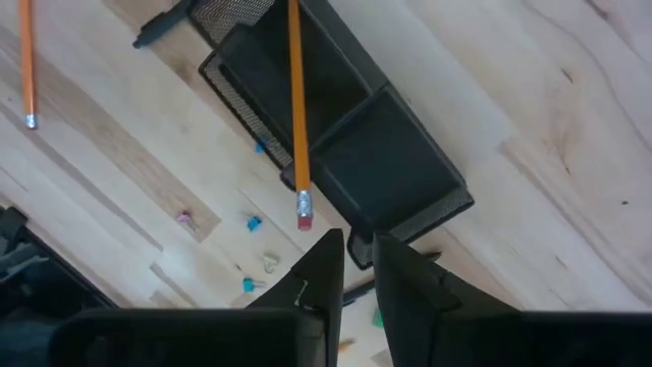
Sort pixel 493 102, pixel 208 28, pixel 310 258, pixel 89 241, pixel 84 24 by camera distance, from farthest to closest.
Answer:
1. pixel 89 241
2. pixel 84 24
3. pixel 208 28
4. pixel 493 102
5. pixel 310 258

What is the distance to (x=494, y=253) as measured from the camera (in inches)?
11.48

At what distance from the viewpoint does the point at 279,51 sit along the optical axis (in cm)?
26.8

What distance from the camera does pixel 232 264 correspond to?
368 millimetres

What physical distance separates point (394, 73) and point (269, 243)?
20.5cm

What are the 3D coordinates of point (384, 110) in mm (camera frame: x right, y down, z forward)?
(47, -60, 265)

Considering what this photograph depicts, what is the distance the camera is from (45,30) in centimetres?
31.4

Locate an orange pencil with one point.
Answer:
(296, 112)

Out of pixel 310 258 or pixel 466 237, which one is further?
pixel 466 237

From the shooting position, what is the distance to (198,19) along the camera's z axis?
276mm

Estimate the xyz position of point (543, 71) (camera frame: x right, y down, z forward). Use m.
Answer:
(0.155, -0.081, 0.233)

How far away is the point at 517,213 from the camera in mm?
274

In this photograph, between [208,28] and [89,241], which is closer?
[208,28]

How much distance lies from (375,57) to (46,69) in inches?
12.99

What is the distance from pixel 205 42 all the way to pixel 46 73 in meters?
0.187

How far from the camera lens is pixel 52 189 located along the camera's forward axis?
1.282 ft

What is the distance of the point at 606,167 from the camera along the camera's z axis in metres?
0.246

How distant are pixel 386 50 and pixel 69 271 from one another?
19.14 inches
